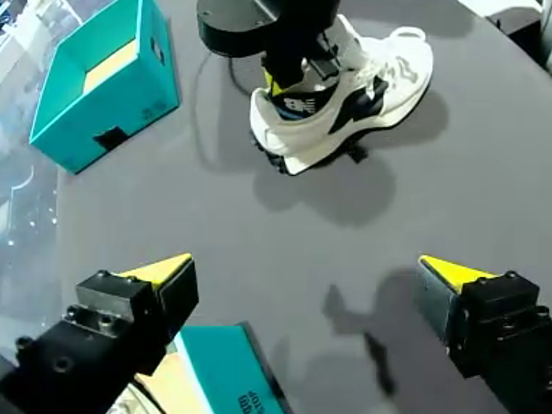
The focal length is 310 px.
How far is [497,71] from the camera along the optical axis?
364 millimetres

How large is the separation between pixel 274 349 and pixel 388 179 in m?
0.260

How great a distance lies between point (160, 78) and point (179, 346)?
43.5 cm

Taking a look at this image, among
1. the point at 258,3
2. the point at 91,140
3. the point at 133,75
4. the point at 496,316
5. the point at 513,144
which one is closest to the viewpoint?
the point at 496,316

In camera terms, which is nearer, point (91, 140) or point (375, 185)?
point (375, 185)

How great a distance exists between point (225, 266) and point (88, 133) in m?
0.364

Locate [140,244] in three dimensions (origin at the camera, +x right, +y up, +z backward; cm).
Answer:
(-21.7, -6.6, -45.4)

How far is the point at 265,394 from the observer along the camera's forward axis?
308mm

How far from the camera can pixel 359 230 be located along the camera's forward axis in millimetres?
365

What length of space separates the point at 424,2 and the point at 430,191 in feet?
1.360

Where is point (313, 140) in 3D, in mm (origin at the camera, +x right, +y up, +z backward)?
(46, 82, -369)

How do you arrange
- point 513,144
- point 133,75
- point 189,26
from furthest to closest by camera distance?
1. point 189,26
2. point 133,75
3. point 513,144

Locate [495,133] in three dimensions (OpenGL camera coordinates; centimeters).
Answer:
(30.7, 9.3, -34.1)

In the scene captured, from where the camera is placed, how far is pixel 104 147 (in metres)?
0.536

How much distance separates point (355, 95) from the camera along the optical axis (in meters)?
0.339

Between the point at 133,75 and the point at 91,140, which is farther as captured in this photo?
the point at 91,140

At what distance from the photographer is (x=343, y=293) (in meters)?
0.346

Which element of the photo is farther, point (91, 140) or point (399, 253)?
point (91, 140)

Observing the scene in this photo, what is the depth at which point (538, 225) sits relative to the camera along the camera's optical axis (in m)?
0.285

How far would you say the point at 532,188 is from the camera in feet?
0.987

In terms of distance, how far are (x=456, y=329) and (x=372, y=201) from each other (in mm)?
315

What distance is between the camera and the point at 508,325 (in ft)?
0.177

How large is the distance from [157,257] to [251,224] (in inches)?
6.29
